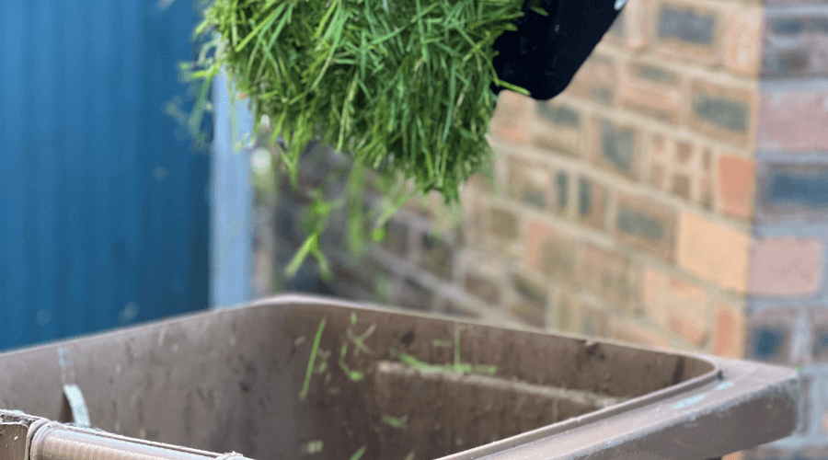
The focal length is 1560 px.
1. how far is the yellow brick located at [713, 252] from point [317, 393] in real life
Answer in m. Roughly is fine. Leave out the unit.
0.7
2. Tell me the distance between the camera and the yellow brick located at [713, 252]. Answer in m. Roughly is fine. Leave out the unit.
2.5
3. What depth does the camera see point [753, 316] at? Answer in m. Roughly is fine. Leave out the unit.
2.4
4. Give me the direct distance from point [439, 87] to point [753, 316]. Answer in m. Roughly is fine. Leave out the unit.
0.7
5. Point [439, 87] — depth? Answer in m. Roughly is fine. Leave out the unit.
2.0
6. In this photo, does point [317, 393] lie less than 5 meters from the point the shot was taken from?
yes
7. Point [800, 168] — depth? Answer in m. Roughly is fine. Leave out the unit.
2.4
